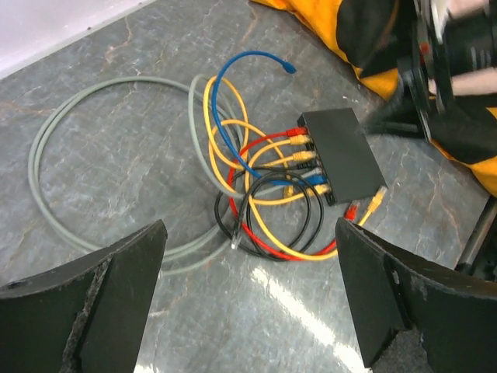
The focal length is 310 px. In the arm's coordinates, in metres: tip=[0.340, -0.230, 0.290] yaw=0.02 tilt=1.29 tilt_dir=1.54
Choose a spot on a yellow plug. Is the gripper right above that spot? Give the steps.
Yellow plug: pixel (300, 139)
Where the gripper would land: (212, 285)
Gap right in the image ≈ 0.126 m
Gap up in the image ≈ 0.223 m
Image right, in the arm's axes = (cos(yaw), sin(yaw)) = (cos(0.02), sin(0.02)) = (1.000, 0.020)
Image up, in the arm's axes = (-sin(yaw), cos(yaw)) = (-0.020, 1.000)
Move = gap right × image right + gap up × image up = 0.126 × (1.000, 0.020) + 0.223 × (-0.020, 1.000) = (0.122, 0.226) m
Goal = tip + move = (0.340, -0.230) + (0.122, 0.226) = (0.462, -0.004) m
Distance to move = √(0.122² + 0.226²) = 0.257 m
Lined up (within 0.02 m)? 0.257 ≥ 0.02, so no
